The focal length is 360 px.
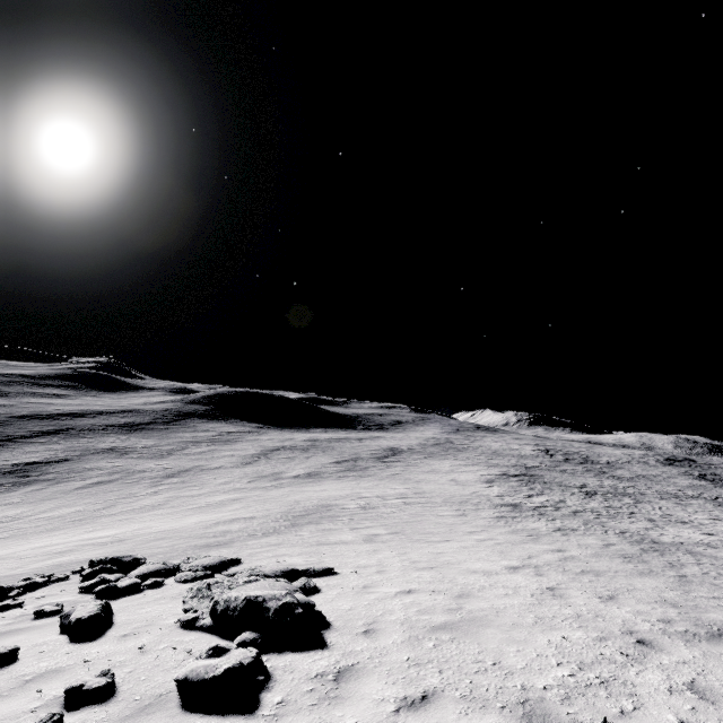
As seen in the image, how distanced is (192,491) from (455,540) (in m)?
27.2

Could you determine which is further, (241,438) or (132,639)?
(241,438)

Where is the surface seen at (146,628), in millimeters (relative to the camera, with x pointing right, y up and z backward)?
(-3877, -4813, -6512)

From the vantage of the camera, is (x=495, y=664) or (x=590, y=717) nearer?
(x=590, y=717)

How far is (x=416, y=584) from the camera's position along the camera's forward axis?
8469 millimetres

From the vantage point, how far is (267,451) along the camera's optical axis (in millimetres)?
55781

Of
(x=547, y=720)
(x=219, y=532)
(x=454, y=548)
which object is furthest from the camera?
(x=219, y=532)

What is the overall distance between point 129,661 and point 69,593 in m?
6.20

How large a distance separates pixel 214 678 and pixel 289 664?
1.10 m

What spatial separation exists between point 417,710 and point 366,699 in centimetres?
58

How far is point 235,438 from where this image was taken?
6738 centimetres

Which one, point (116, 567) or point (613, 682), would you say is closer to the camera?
point (613, 682)

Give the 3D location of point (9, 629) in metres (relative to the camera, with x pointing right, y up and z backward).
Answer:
(-6.87, -5.24, -7.06)

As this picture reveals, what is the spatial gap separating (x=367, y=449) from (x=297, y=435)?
22004 mm

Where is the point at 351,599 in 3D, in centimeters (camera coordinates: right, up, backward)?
(-20, -500, -760)

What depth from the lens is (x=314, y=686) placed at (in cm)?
436

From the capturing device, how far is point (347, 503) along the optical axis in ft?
82.9

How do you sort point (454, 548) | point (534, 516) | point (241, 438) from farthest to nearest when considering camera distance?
point (241, 438) → point (534, 516) → point (454, 548)

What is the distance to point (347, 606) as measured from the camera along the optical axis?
719cm

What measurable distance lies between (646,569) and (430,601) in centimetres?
733

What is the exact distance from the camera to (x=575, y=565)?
10359 mm

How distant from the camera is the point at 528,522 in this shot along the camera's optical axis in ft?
61.5

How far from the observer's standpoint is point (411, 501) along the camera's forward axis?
84.6 feet
